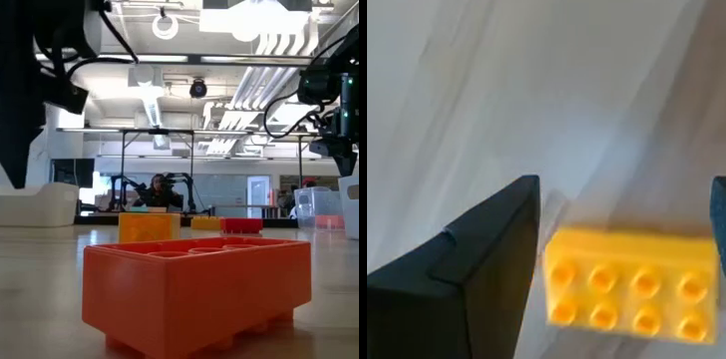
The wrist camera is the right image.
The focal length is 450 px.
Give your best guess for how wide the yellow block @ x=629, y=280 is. 3.8 cm
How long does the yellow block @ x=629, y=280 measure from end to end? 6.2 cm
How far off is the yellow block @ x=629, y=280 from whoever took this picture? 16.1 cm
